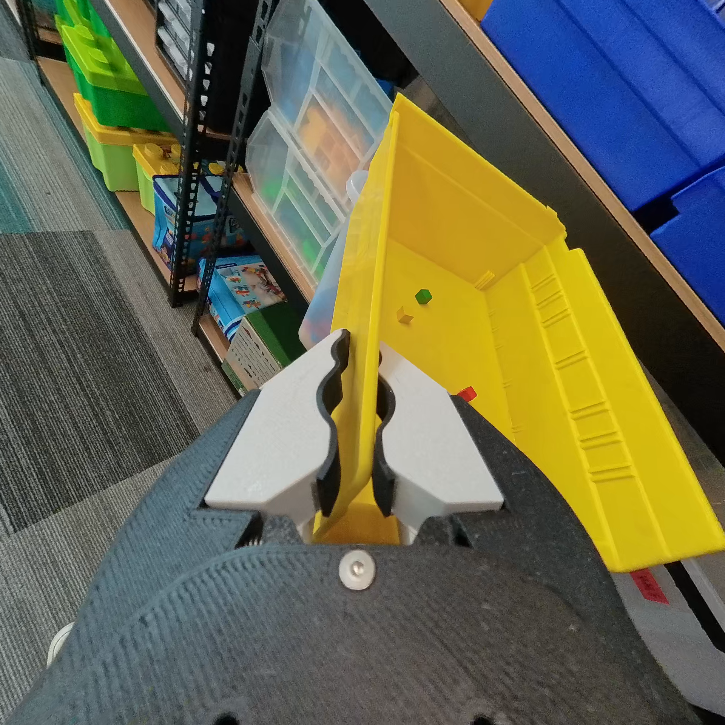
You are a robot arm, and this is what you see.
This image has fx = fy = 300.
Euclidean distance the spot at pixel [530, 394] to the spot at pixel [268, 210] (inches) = 26
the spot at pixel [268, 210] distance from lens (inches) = 27
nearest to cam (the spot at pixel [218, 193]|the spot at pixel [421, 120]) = spot at pixel [421, 120]
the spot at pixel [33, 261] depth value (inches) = 40
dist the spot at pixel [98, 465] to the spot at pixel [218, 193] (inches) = 38
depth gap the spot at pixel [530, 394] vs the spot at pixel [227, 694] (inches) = 9
